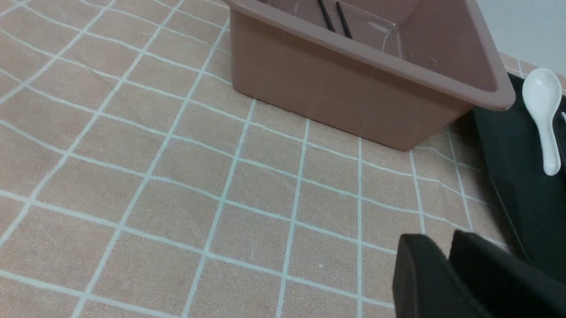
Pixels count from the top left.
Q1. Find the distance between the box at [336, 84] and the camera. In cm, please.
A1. About 28.5 cm

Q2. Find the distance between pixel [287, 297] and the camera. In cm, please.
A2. About 21.8 cm

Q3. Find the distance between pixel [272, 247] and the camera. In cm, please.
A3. About 23.6 cm

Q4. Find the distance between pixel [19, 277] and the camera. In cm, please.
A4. About 18.3 cm

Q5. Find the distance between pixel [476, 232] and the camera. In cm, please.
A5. About 30.4 cm

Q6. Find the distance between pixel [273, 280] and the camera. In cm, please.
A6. About 22.2 cm

